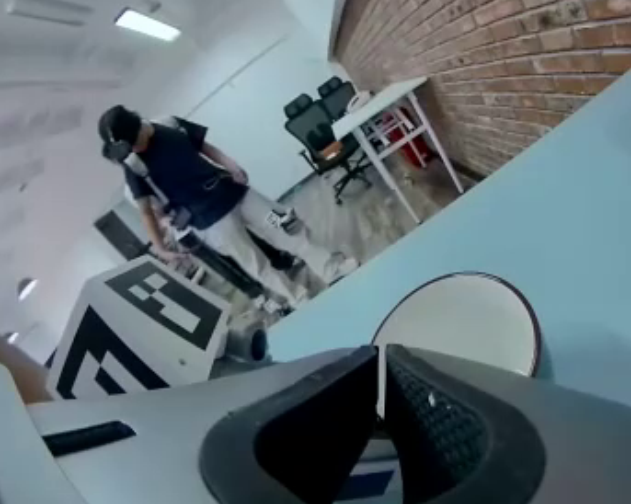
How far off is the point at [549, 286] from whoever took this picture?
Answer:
Its depth is about 162 millimetres.
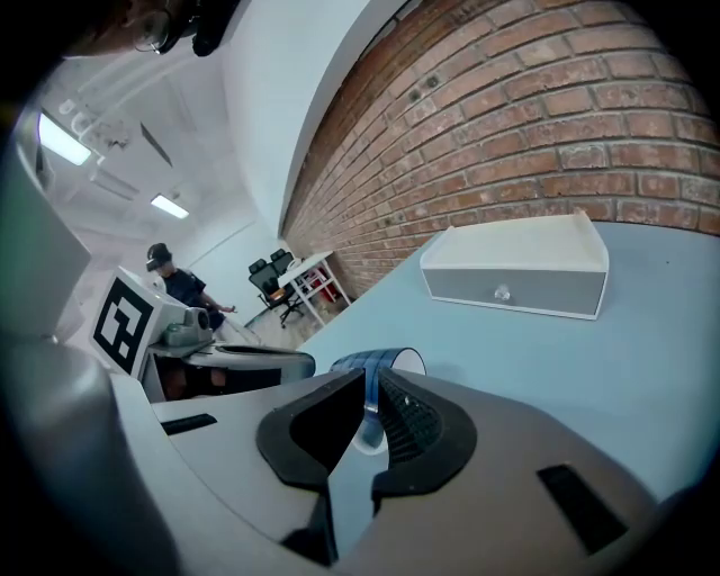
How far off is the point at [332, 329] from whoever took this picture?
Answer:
Its depth is about 383 millimetres.
